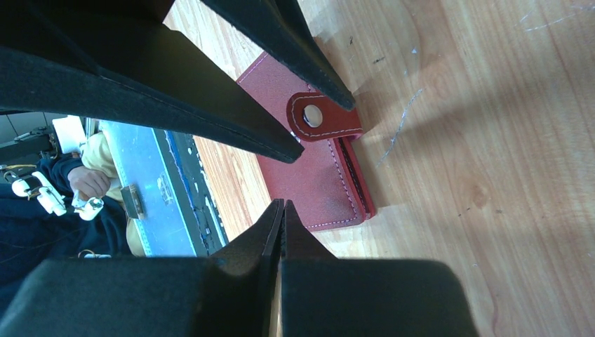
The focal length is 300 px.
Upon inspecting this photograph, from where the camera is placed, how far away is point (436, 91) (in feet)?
0.396

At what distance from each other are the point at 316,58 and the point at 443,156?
0.070 metres

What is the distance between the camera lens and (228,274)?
0.041 m

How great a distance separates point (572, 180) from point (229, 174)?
0.787 feet

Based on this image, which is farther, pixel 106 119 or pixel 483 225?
pixel 483 225

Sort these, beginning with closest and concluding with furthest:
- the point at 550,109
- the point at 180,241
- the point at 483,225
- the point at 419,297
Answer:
the point at 419,297 < the point at 550,109 < the point at 483,225 < the point at 180,241

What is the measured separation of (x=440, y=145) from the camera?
12.5cm

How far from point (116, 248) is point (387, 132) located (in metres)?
1.099

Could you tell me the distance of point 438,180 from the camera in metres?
0.129

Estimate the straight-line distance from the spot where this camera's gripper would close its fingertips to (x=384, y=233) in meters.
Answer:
0.056

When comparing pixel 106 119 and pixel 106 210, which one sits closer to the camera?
pixel 106 119

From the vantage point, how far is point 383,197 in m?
0.154

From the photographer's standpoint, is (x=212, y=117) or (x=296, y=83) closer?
(x=212, y=117)

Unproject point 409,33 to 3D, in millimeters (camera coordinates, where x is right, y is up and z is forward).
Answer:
(47, 55, 123)

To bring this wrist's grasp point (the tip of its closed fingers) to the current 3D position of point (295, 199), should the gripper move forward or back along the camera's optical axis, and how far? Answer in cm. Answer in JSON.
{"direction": "forward", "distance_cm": 3.2}

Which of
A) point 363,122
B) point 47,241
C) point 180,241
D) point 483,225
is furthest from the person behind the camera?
point 47,241

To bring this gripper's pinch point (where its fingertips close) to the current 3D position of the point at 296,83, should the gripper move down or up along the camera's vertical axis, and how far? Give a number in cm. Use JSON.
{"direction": "up", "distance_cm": 6.3}

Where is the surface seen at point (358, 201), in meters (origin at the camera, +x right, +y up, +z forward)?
(0.031, -0.017, 0.147)

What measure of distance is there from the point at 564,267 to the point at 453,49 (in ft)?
0.281

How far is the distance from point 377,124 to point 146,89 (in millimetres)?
104

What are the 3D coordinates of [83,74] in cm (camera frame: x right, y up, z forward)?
(-4.9, 2.1, 7.0)

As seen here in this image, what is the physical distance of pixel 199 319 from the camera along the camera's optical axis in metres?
0.033

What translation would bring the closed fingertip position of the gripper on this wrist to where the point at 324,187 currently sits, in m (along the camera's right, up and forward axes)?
(0.021, 0.009, 0.009)

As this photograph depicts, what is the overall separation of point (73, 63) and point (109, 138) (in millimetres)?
780

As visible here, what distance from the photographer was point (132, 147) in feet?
1.848

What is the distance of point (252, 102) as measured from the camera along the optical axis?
0.115 metres

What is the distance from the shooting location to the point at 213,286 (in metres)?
0.038
